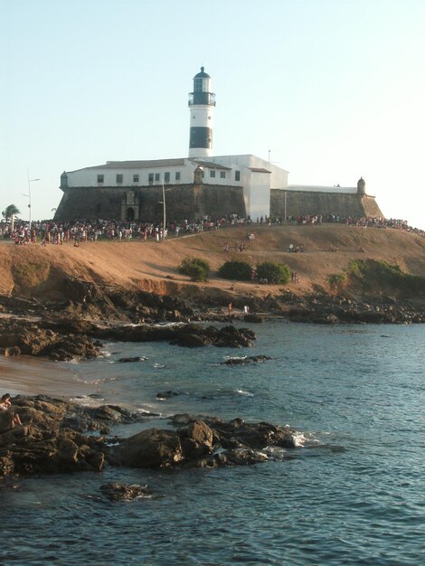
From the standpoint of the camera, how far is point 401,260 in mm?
79188

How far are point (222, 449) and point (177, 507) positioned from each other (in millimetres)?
4323

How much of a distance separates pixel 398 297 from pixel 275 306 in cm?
1769

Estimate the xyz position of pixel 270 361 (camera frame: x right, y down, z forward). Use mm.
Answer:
(2824, 3787, 38500)

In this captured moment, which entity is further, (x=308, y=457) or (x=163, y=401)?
(x=163, y=401)

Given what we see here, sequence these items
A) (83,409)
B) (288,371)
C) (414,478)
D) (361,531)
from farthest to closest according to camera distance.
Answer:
(288,371) > (83,409) > (414,478) > (361,531)

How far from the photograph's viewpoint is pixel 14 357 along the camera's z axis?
1350 inches

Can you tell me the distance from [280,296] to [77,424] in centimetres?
4155

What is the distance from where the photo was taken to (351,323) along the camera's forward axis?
2339 inches

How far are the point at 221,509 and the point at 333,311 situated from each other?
44847mm

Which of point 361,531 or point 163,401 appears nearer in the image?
point 361,531

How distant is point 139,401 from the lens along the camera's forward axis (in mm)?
27078

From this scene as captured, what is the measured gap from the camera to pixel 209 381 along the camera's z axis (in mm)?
32094

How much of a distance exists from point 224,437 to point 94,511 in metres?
6.20

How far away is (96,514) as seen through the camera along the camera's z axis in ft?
53.2

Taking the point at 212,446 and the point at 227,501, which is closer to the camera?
the point at 227,501

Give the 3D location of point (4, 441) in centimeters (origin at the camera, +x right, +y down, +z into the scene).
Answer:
(-494, 376, 1883)

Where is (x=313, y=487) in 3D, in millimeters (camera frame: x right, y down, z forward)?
(2370, 4814, 18688)

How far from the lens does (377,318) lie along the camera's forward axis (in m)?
61.3

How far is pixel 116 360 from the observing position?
36469 mm

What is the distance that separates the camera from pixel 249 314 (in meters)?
57.1

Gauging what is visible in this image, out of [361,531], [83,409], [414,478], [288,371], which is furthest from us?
[288,371]

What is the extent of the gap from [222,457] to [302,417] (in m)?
6.18
